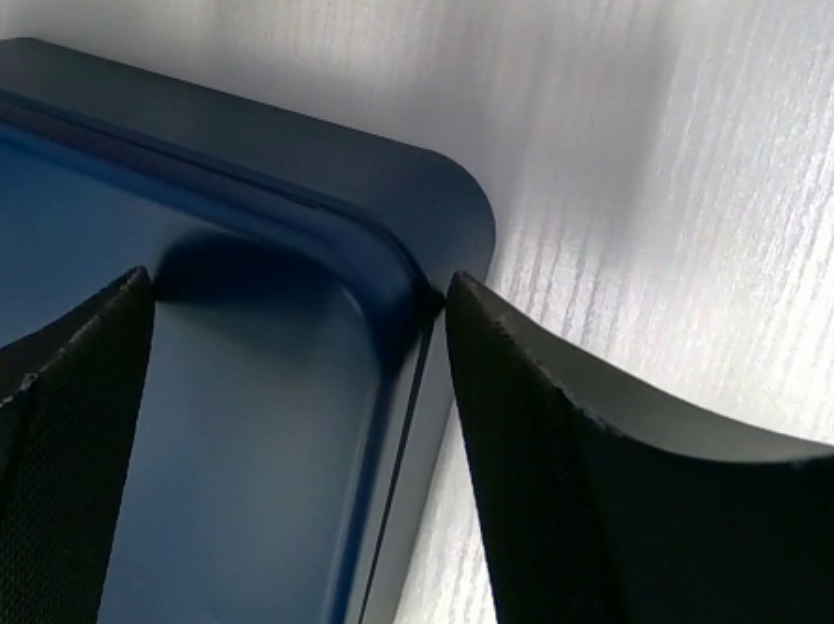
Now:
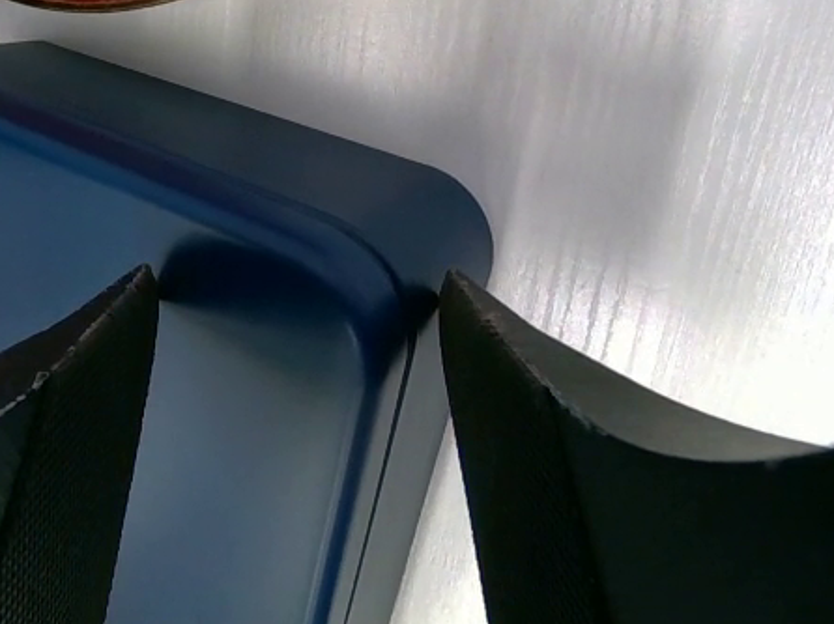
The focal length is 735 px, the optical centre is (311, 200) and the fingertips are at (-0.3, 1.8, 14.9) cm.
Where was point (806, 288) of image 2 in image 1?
[784, 235]
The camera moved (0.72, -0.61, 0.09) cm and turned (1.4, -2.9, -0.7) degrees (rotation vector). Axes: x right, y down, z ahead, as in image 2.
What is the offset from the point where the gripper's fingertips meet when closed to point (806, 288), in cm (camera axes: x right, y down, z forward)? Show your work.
Same point in image 1: (784, 235)
Lens distortion: small
With the camera's turn undone = (784, 235) rotated by (-1.4, 2.9, 0.7) degrees = (839, 261)
Disparity in x = 839 − 806 = 33 px
Pixels from centre = 839 − 311 = 528 px
Depth = (focal length × move right − pixels from centre × move ahead) / disparity = (735 × 0.72 − 528 × 0.09) / 33 = (529.2 − 47.52) / 33 = 481.68 / 33 = 14.6 cm
Right of the camera ≈ 10.0 cm
Down from the camera ≈ 1.8 cm
Offset = (right, down, depth) − fingertips = (10.0, 1.8, 14.6) − (-0.3, 1.8, 14.9) = (10.3, 0.0, -0.3) cm
Is that point where the fingertips would close? no
